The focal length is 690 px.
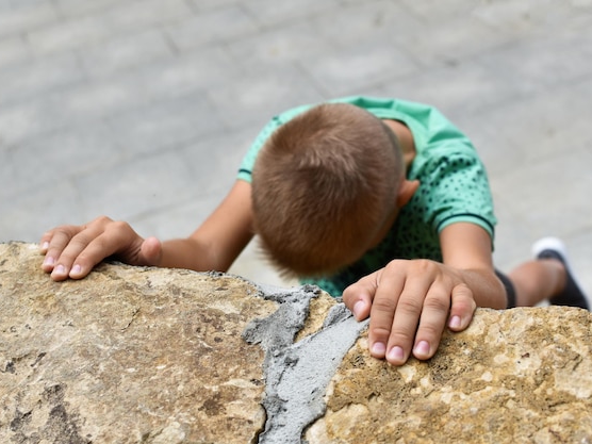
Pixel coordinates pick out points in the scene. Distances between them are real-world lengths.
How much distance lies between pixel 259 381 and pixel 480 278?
1.55 feet

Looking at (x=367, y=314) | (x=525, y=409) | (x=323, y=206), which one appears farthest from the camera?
(x=323, y=206)

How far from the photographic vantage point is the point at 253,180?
1.44 metres

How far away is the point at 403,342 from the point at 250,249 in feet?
6.74

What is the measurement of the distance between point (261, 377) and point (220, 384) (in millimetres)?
49

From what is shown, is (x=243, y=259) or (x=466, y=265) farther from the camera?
(x=243, y=259)

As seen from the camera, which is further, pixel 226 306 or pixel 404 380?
pixel 226 306

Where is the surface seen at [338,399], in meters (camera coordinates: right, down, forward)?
(0.05, 0.20, 0.77)

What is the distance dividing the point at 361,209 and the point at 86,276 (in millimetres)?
570

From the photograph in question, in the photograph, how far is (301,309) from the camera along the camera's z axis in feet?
2.97

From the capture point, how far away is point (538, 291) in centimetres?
227

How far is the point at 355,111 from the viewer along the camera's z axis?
4.94 ft

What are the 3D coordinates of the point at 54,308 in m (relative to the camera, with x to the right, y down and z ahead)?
(-0.33, 0.12, 0.94)

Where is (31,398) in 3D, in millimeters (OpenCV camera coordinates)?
(-317, 212, 817)

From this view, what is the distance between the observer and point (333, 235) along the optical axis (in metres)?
1.34

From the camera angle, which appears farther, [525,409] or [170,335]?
[170,335]

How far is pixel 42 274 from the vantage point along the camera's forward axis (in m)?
1.01

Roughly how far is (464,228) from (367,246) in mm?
213

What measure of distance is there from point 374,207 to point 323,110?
0.26m

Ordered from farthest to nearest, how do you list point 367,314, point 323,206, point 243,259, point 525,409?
point 243,259 → point 323,206 → point 367,314 → point 525,409

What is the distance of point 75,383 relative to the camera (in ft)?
2.71

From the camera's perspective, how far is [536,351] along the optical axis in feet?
2.49

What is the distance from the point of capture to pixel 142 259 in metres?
1.17
